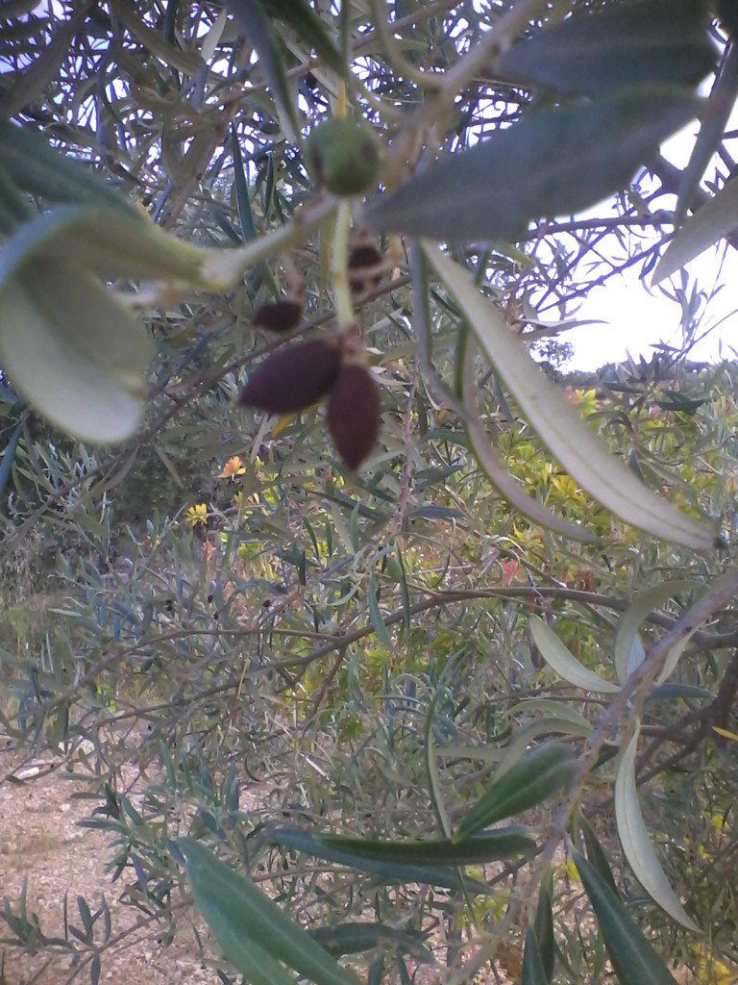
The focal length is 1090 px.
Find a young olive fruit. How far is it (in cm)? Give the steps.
Position in the image: (343, 156)
Endpoints: (321, 121), (367, 189)
Span in pixels = √((367 - 321)² + (189 - 121)²) = 82 px
Real span ≈ 1.2 cm
Depth = focal length × real span / span in pixels = 1090 × 1.2 / 82 = 16.0 cm
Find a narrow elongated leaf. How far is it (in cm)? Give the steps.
Position in the image: (536, 168)
Endpoints: (374, 231), (699, 104)
Span in pixels = √((699 - 374)² + (231 - 104)²) = 349 px
Real span ≈ 5.0 cm
Depth = focal length × real span / span in pixels = 1090 × 5.0 / 349 = 15.6 cm
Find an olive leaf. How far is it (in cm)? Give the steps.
Position in the image: (641, 838)
Endpoints: (637, 722), (688, 929)
Span in pixels = √((688 - 637)² + (929 - 722)²) = 213 px
Real span ≈ 5.2 cm
Depth = focal length × real span / span in pixels = 1090 × 5.2 / 213 = 26.6 cm
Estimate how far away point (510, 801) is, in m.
0.23
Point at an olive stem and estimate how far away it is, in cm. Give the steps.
Position in the image: (342, 269)
Endpoints: (340, 203), (343, 331)
Span in pixels = √((343 - 340)² + (331 - 203)²) = 128 px
Real span ≈ 1.8 cm
Depth = focal length × real span / span in pixels = 1090 × 1.8 / 128 = 15.3 cm
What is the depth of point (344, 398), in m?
0.16
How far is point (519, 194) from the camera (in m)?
0.15
